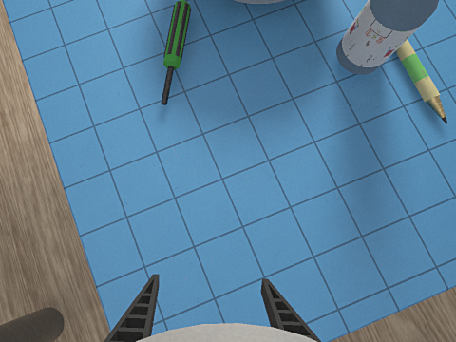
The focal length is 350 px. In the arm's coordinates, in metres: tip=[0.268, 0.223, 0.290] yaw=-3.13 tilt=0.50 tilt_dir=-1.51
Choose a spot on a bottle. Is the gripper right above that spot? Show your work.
Bottle: at (381, 32)
Where the gripper would land: (202, 262)
Offset right in the image: about 0.144 m
Offset up in the image: about 0.197 m
Image right, in the arm's axes = (cos(yaw), sin(yaw)) = (cos(-3.13), sin(-3.13)) = (-1.000, -0.012)
Image up, in the arm's axes = (-sin(yaw), cos(yaw)) = (0.012, -1.000)
Move = offset right * image right + offset up * image up = 0.144 * (-1.000, -0.012) + 0.197 * (0.012, -1.000) = (-0.142, -0.199) m
New position = tip + move = (0.268, 0.223) + (-0.142, -0.199) = (0.126, 0.024) m
Length of the move = sqrt((-0.142)^2 + (-0.199)^2) = 0.244 m
Lined up (within 0.02 m)? 0.244 >= 0.02, so no
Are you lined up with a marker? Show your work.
Marker: at (421, 79)
Where the gripper would land: (202, 262)
Offset right in the image: about 0.209 m
Offset up in the image: about 0.185 m
Image right, in the arm's axes = (cos(yaw), sin(yaw)) = (cos(-3.13), sin(-3.13)) = (-1.000, -0.012)
Image up, in the arm's axes = (-sin(yaw), cos(yaw)) = (0.012, -1.000)
Move = offset right * image right + offset up * image up = 0.209 * (-1.000, -0.012) + 0.185 * (0.012, -1.000) = (-0.207, -0.188) m
New position = tip + move = (0.268, 0.223) + (-0.207, -0.188) = (0.061, 0.035) m
Length of the move = sqrt((-0.207)^2 + (-0.188)^2) = 0.280 m
Lined up (within 0.02 m)? 0.280 >= 0.02, so no
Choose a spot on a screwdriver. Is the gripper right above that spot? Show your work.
Screwdriver: at (175, 43)
Where the gripper would land: (202, 262)
Offset right in the image: about -0.035 m
Offset up in the image: about 0.214 m
Image right, in the arm's axes = (cos(yaw), sin(yaw)) = (cos(-3.13), sin(-3.13)) = (-1.000, -0.012)
Image up, in the arm's axes = (-sin(yaw), cos(yaw)) = (0.012, -1.000)
Move = offset right * image right + offset up * image up = -0.035 * (-1.000, -0.012) + 0.214 * (0.012, -1.000) = (0.038, -0.214) m
New position = tip + move = (0.268, 0.223) + (0.038, -0.214) = (0.306, 0.009) m
Length of the move = sqrt(0.038^2 + (-0.214)^2) = 0.217 m
Lined up (within 0.02 m)? 0.217 >= 0.02, so no
